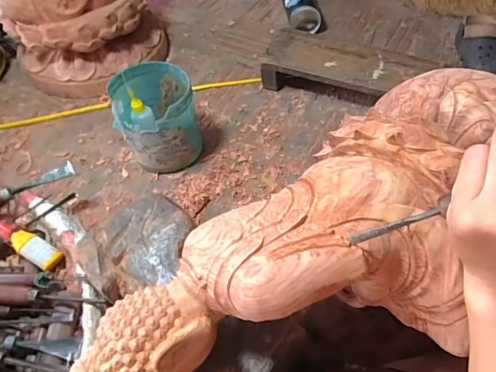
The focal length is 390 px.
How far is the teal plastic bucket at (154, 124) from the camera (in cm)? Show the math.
Endpoints: (145, 62), (168, 174)
True size ≈ 16.9 cm
Size in pixels = sqrt((168 - 145)^2 + (174 - 62)^2) = 114 px
Distance from the camera = focal length * true size / size in pixels = 390 * 16.9 / 114 = 57.8 cm
